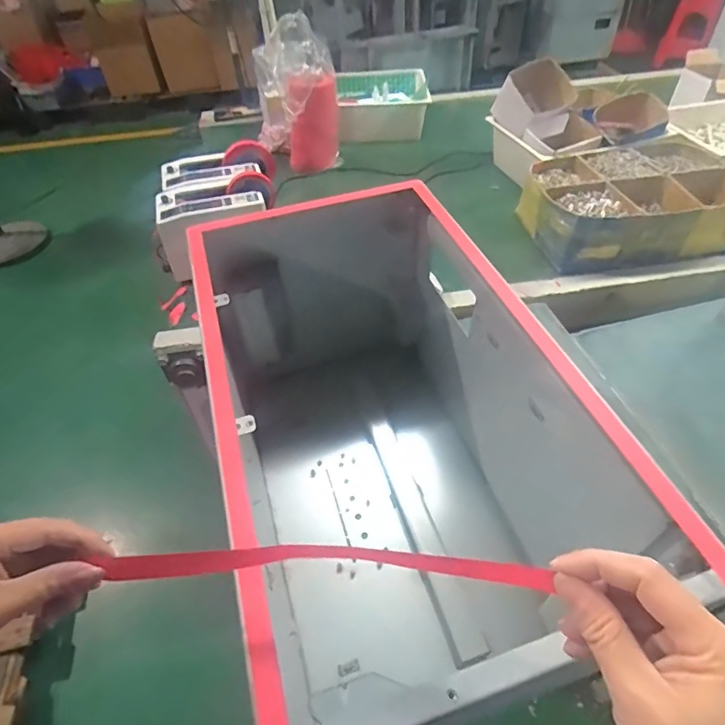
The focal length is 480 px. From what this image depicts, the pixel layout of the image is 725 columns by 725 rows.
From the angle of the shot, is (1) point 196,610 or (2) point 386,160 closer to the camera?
(1) point 196,610

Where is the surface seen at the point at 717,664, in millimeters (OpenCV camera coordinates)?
(137, 117, 185)

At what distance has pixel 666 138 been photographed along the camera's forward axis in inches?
42.58

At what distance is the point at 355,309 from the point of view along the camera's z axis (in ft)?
2.457

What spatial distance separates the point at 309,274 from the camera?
693mm

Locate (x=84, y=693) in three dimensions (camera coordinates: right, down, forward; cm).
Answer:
(-66.2, 79.0, 114.5)

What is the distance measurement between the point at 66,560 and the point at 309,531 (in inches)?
15.20

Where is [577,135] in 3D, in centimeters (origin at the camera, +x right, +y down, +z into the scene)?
(52.9, -55.8, 118.1)

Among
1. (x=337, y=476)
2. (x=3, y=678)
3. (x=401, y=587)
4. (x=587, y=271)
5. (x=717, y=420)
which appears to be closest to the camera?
(x=401, y=587)

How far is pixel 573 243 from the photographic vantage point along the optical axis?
3.062 ft

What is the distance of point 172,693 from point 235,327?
1006 mm

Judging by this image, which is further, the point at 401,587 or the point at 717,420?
the point at 717,420

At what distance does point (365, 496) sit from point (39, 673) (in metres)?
1.065

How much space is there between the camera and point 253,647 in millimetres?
278

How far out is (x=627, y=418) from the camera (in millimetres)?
740

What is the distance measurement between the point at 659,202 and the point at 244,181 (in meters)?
0.863

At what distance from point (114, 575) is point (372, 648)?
1.330 feet

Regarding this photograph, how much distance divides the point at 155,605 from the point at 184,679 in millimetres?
187

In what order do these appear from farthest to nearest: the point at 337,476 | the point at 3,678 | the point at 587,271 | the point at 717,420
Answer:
1. the point at 3,678
2. the point at 587,271
3. the point at 717,420
4. the point at 337,476

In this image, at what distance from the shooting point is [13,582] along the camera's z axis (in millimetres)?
271

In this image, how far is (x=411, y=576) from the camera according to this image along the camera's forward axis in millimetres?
597

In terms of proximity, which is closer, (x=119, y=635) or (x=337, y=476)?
(x=337, y=476)

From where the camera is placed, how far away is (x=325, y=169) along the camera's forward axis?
1.353m
